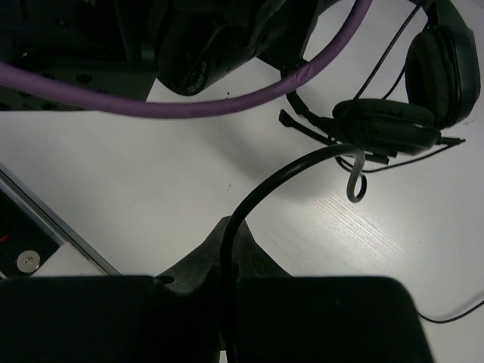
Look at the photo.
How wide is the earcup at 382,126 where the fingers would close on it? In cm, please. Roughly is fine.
5 cm.
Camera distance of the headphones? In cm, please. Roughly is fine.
24 cm.
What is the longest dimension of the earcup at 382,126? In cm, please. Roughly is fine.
8 cm.
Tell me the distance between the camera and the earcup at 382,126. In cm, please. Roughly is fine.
25 cm.
